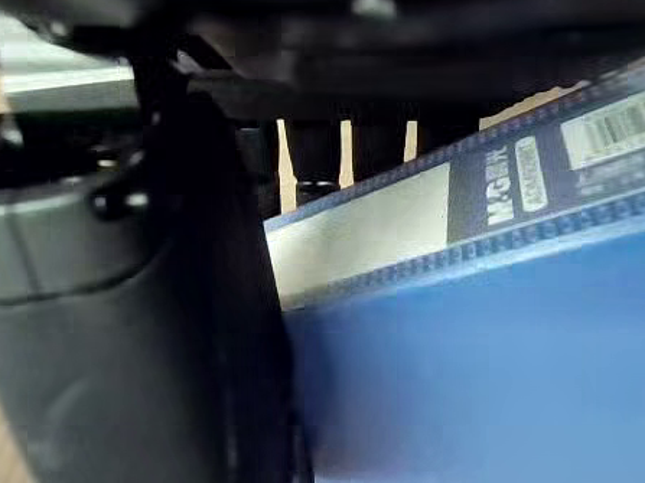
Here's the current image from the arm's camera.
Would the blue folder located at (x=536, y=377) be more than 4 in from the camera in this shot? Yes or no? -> no
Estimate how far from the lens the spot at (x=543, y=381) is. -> 6.8 cm
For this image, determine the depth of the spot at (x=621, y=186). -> 5.7 cm
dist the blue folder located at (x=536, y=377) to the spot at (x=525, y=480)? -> 2.6 cm
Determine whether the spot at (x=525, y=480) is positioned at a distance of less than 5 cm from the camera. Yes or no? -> no
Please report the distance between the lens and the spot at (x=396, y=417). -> 8.2 cm
